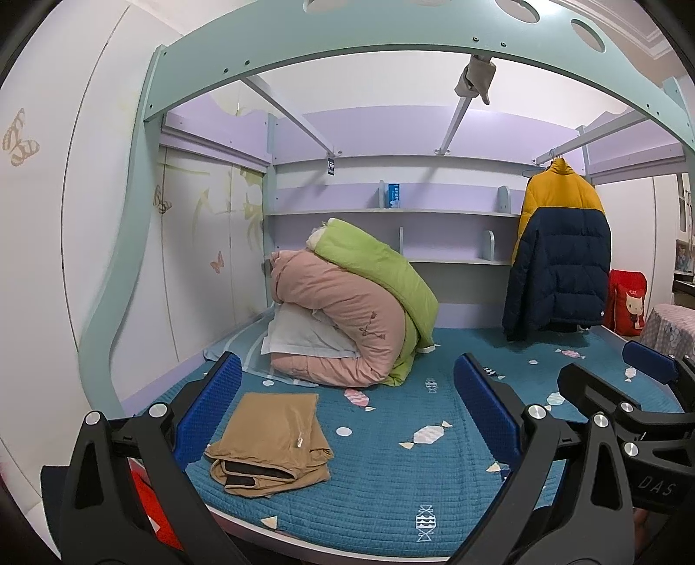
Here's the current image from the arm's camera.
Less than 100 centimetres from the camera: is that where the blue quilted bed located at x=391, y=469 is? True or false?
True

As seen in the photo, which lies farther from the camera: the spot at pixel x=402, y=435 or the tan garment located at x=272, y=437?
The spot at pixel x=402, y=435

Is the spot at pixel x=374, y=360 or is the spot at pixel x=206, y=267 the farther one from the camera?
The spot at pixel x=206, y=267

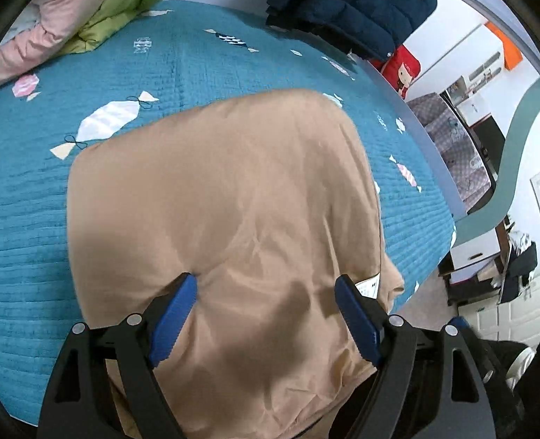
Less than 70 centimetres from the camera: is that where the red doll cushion located at x=402, y=70 is? True or false?
False

As seen in the photo, which lies farther from the camera: the spot at pixel x=132, y=101 or the spot at pixel x=443, y=242?
The spot at pixel x=443, y=242

Is the spot at pixel x=164, y=109 or is the spot at pixel x=182, y=293 the farther one from the camera?
The spot at pixel x=164, y=109

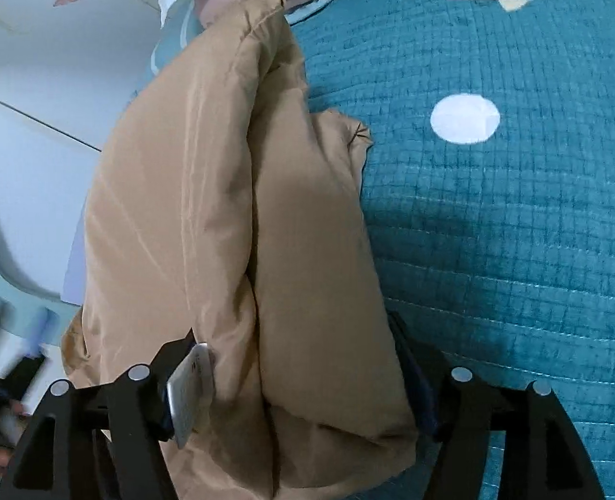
Less than 5 centimetres from the camera: is that where the teal bedspread located at x=539, y=240 is? True or false?
False

As seen in the photo, which lies farther from the camera: the spot at pixel x=135, y=306 or the tan coat located at x=223, y=225?
The spot at pixel x=135, y=306

Is the spot at pixel x=179, y=102 or is the spot at pixel x=298, y=469 the farther one from the camera?
The spot at pixel x=179, y=102

